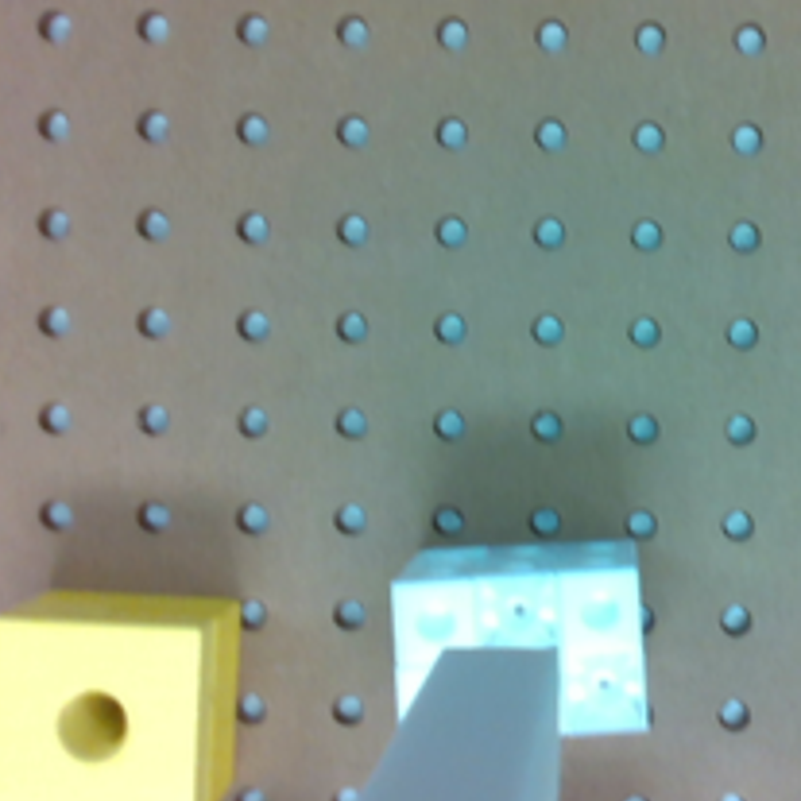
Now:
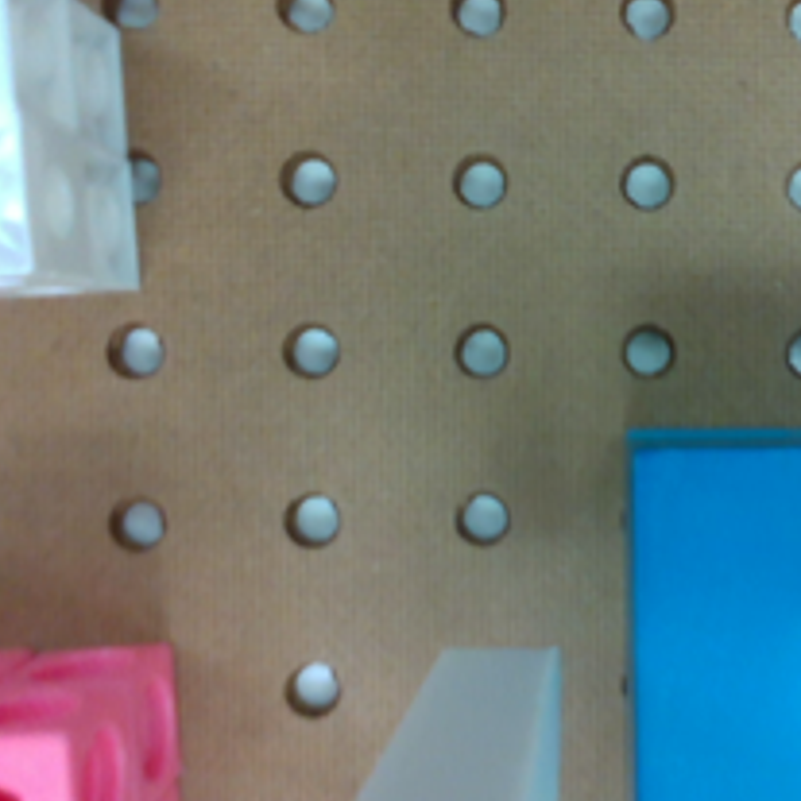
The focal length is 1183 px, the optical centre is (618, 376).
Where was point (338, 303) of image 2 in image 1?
[750, 689]
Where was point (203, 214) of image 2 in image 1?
[676, 639]
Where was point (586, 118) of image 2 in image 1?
out of view
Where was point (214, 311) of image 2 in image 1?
[681, 693]
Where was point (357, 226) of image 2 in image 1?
[762, 646]
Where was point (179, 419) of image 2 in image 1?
[661, 753]
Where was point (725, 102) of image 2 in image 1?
out of view
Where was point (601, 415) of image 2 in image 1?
out of view
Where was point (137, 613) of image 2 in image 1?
out of view
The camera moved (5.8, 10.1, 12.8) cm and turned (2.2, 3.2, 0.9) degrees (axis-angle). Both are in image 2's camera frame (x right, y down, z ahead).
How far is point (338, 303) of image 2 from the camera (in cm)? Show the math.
In image 1: (750, 689)
Lens distortion: small
Corrected for the turn = (750, 689) rotated by (-2.2, -3.2, -0.9) degrees = (690, 735)
Disparity in y = 735 - 303 = 432 px
Pixels from centre = 735 - 376 = 359 px
Depth = (focal length * move down - pixels from centre * move ahead) / disparity = (1183 * 10.1 - 359 * 12.8) / 432 = (11948.3 - 4595.2) / 432 = 7353.1 / 432 = 17.0 cm
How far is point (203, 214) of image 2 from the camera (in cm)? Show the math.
In image 1: (676, 639)
Lens distortion: small
Corrected for the turn = (676, 639) rotated by (-2.2, -3.2, -0.9) degrees = (615, 686)
Disparity in y = 686 - 214 = 472 px
Pixels from centre = 686 - 376 = 310 px
Depth = (focal length * move down - pixels from centre * move ahead) / disparity = (1183 * 10.1 - 310 * 12.8) / 472 = (11948.3 - 3968) / 472 = 7980.3 / 472 = 16.9 cm
